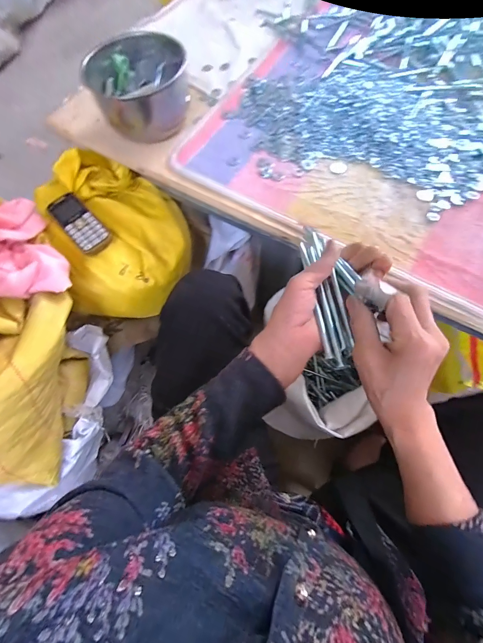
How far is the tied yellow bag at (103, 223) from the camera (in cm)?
55.4
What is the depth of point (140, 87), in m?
0.472
